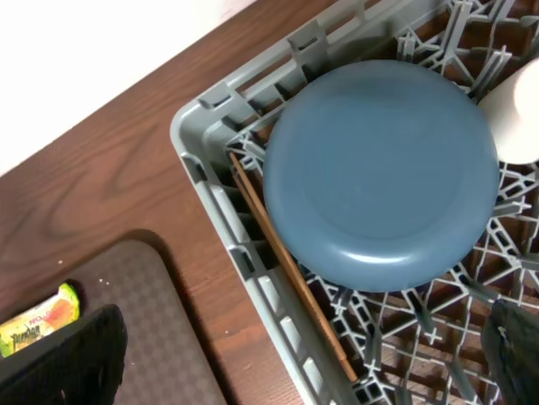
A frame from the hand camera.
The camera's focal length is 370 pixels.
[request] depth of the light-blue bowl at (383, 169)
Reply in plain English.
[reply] The distance between the lens and the light-blue bowl at (383, 169) is 10.7 in.
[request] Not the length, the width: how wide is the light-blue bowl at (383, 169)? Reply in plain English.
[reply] The true width of the light-blue bowl at (383, 169) is 7.0 in.
